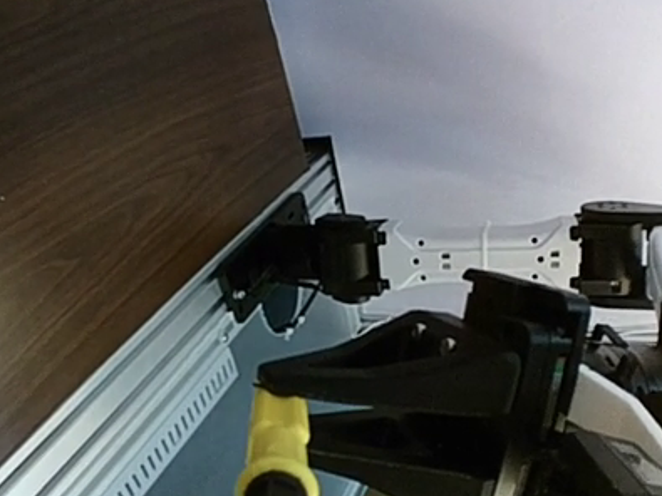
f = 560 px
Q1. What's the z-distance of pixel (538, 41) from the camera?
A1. 622 millimetres.

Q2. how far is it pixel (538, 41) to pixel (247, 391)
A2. 533 millimetres.

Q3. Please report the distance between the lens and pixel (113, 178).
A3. 430 millimetres.

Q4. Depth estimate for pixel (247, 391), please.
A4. 606 millimetres.

